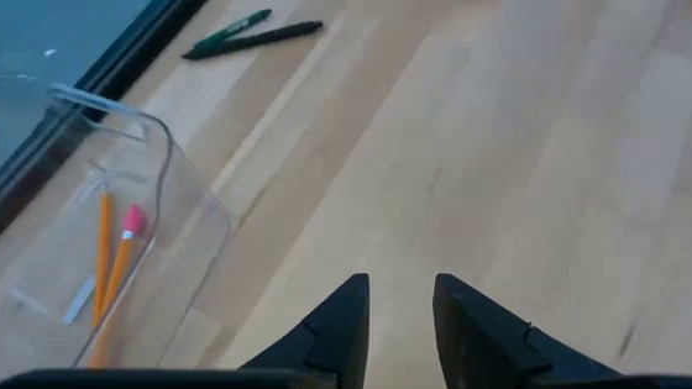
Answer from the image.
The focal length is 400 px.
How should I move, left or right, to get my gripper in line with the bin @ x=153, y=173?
left
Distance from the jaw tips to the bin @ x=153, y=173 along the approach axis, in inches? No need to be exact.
approximately 10 in
